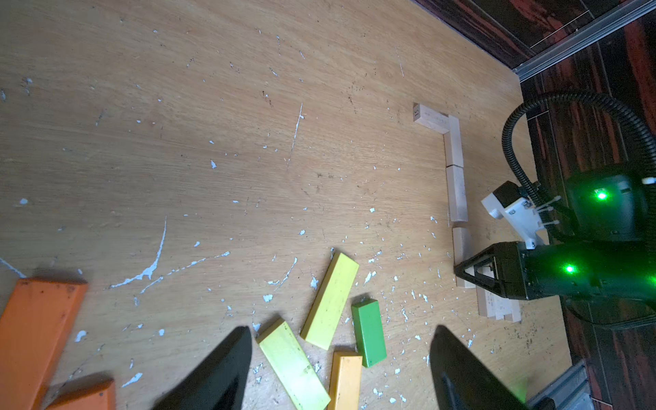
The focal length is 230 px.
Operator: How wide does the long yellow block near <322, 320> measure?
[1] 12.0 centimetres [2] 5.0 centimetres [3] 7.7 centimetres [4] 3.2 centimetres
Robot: [4] 3.2 centimetres
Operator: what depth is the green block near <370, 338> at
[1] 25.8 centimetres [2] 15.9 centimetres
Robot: [1] 25.8 centimetres
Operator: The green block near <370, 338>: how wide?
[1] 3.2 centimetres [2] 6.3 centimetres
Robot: [1] 3.2 centimetres
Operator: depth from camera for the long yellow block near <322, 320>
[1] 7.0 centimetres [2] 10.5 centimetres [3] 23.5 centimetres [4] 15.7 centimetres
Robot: [3] 23.5 centimetres
